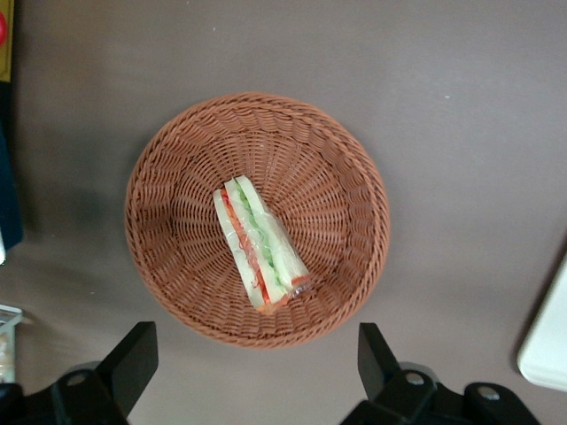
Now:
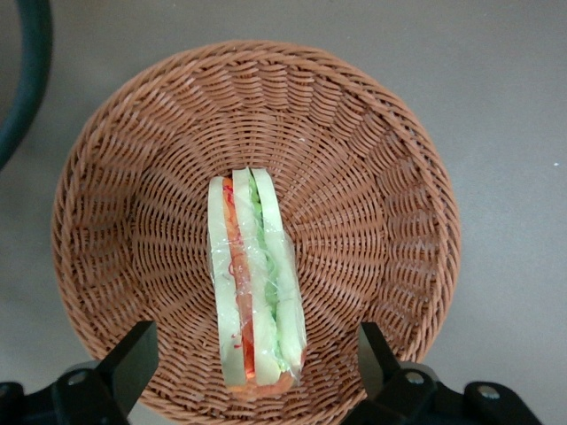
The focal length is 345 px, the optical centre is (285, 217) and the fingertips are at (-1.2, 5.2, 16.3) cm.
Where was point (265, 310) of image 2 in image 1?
[265, 262]
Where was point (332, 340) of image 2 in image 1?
[331, 269]
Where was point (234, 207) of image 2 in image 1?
[232, 207]
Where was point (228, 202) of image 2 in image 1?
[227, 205]
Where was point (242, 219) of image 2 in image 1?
[238, 213]
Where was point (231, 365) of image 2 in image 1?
[255, 297]
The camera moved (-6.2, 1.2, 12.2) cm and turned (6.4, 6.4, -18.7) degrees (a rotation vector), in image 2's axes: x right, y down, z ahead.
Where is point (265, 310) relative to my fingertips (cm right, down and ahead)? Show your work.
Same point in image 1: (265, 262)
Lens distortion: small
With the camera's turn undone = (265, 262) rotated by (-6.4, -6.4, 18.7) degrees = (205, 287)
Disparity in x = 205 - 265 = -60 px
Pixels from centre = 205 - 285 = -80 px
Depth = (focal length · move right - pixels from centre · move ahead) / disparity = (345 · (-6.2) - (-80) · 12.2) / (-60) = (-2139 - (-976)) / (-60) = -1163 / (-60) = 19.4 cm
Right of the camera = (x - centre x) · depth / focal length = (265 - 285) · 19.4 / 345 = -1.1 cm
Down from the camera = (y - centre y) · depth / focal length = (310 - 217) · 19.4 / 345 = 5.2 cm
From the fingertips = (right, down, depth) - fingertips = (-1.1, 5.2, 19.4) - (-1.2, 5.2, 16.3) = (0.1, 0.0, 3.1) cm
Between the fingers? no
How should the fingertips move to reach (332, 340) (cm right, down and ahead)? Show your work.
Same point in image 1: (331, 269)
Lens distortion: small
With the camera's turn undone = (331, 269) rotated by (-6.4, -6.4, 18.7) degrees = (268, 314)
Disparity in x = 268 - 332 = -64 px
Pixels from centre = 268 - 285 = -17 px
Depth = (focal length · move right - pixels from centre · move ahead) / disparity = (345 · (-6.2) - (-17) · 12.2) / (-64) = (-2139 - (-207.4)) / (-64) = -1931.6 / (-64) = 30.2 cm
Right of the camera = (x - centre x) · depth / focal length = (332 - 285) · 30.2 / 345 = 4.1 cm
Down from the camera = (y - centre y) · depth / focal length = (340 - 217) · 30.2 / 345 = 10.8 cm
From the fingertips = (right, down, depth) - fingertips = (4.1, 10.8, 30.2) - (-1.2, 5.2, 16.3) = (5.3, 5.6, 13.9) cm
Between the fingers? no
